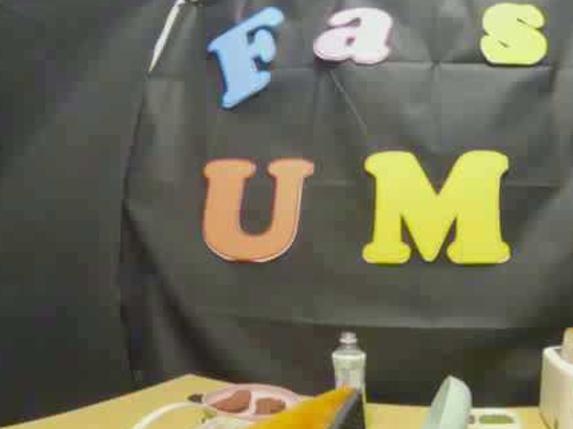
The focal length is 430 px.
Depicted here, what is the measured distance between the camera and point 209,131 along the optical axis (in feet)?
3.96

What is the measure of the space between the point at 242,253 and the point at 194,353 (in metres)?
0.34

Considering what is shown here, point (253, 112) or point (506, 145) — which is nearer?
point (506, 145)

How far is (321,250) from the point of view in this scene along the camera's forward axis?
1043mm

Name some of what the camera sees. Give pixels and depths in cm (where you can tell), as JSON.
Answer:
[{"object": "white toaster", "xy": [562, 389], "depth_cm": 51.7}, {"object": "small clear bottle", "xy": [348, 364]}, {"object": "small dish", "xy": [497, 422], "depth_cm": 63.9}, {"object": "pink bowl", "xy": [248, 397], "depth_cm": 82.9}]

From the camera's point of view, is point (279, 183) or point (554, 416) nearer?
point (554, 416)

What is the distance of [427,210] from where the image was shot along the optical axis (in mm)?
983

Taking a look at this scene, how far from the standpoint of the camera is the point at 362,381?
2.382 ft

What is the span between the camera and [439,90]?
3.400 ft

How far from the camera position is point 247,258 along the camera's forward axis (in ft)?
3.59

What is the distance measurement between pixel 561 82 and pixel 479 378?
0.92 metres

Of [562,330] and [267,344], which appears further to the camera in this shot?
[267,344]

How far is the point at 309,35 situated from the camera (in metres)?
1.19

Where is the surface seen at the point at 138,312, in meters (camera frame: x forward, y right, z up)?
(1.143, -0.446, -0.293)

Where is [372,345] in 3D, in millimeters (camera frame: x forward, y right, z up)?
(957, 185, -350)

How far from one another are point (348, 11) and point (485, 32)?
0.42 m

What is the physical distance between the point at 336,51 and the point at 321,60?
0.167ft

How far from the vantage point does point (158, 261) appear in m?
1.15
